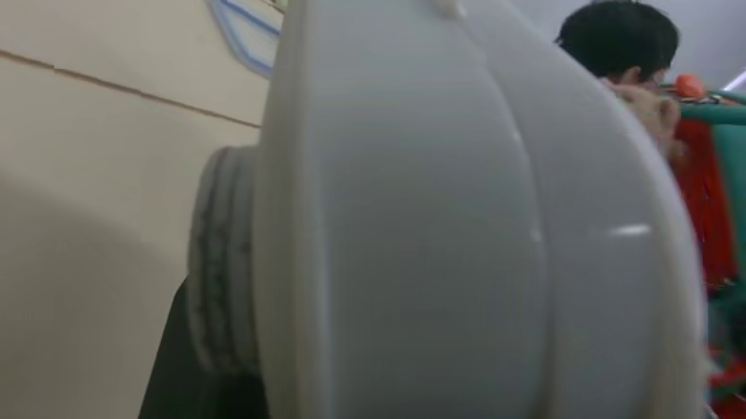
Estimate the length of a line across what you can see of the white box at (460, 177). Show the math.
Real size: about 4.4 cm
Opposite edges: (256, 177), (670, 177)
Size in pixels = 670 - 256 = 414 px
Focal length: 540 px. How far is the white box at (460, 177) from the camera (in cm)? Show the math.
Distance = focal length * real size / size in pixels = 540 * 4.4 / 414 = 5.7 cm
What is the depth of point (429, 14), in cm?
7.4
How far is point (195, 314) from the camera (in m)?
0.060
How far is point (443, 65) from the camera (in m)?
0.064
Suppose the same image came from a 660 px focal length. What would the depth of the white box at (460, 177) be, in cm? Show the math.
Distance = focal length * real size / size in pixels = 660 * 4.4 / 414 = 7.0 cm
